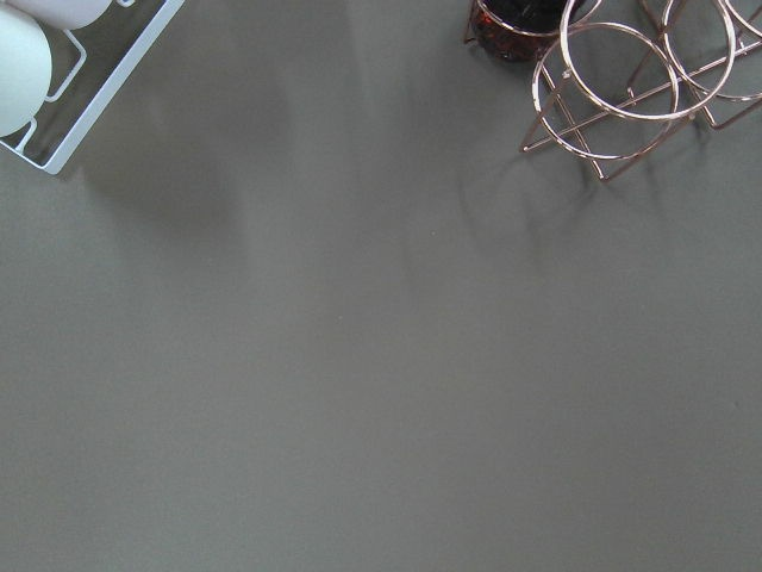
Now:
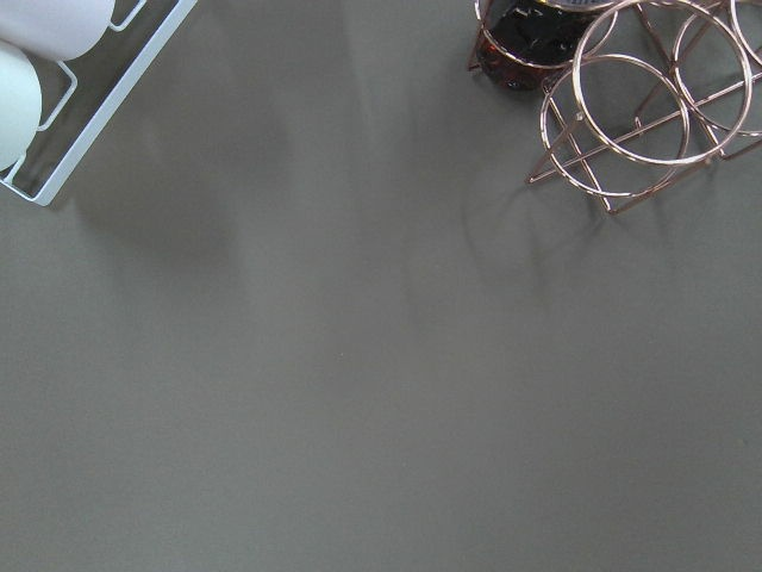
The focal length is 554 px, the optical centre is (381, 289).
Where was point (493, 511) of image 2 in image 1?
[487, 470]
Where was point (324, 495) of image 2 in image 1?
[323, 453]
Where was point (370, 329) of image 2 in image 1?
[368, 293]
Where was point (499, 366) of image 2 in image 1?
[494, 329]
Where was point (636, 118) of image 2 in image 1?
[628, 89]
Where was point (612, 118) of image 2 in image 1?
[605, 89]
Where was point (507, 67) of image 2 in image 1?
[502, 38]
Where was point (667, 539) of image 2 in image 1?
[658, 498]
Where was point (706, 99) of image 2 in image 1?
[698, 70]
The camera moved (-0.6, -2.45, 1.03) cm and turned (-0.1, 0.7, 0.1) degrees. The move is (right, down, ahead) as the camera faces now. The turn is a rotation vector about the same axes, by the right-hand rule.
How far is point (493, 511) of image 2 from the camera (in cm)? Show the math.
In image 1: (487, 470)
Lens distortion: small
With the camera's turn undone = (487, 470) rotated by (0.1, -0.7, -0.1) degrees = (480, 468)
Parallax in y = 468 − 511 = -43 px
Pixels from centre = 468 − 289 = 179 px
Depth = (focal length × move down − pixels from centre × move ahead) ÷ parallax = (554 × (-2.45) − 179 × 1.03) ÷ (-43) = (-1357.3 − 184.37) ÷ (-43) = -1541.67 ÷ (-43) = 35.9 cm
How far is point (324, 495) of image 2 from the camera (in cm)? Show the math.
In image 1: (323, 453)
Lens distortion: small
With the camera's turn undone = (323, 453) rotated by (0.1, -0.7, -0.1) degrees = (316, 452)
Parallax in y = 452 − 495 = -43 px
Pixels from centre = 452 − 289 = 163 px
Depth = (focal length × move down − pixels from centre × move ahead) ÷ parallax = (554 × (-2.45) − 163 × 1.03) ÷ (-43) = (-1357.3 − 167.89) ÷ (-43) = -1525.19 ÷ (-43) = 35.5 cm
